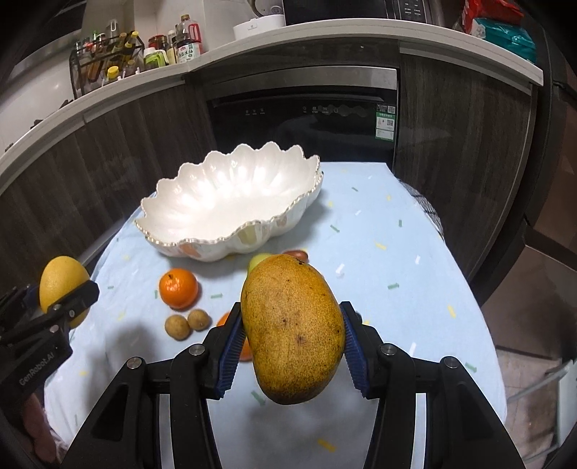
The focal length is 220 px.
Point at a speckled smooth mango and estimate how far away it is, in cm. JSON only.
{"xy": [291, 311], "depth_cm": 9.3}
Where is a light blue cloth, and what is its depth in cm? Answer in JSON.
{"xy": [401, 277], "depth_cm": 22.1}
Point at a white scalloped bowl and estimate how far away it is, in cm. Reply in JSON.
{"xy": [223, 206], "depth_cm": 37.0}
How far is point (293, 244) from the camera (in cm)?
28.2
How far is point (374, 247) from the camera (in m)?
0.260
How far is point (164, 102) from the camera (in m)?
0.497
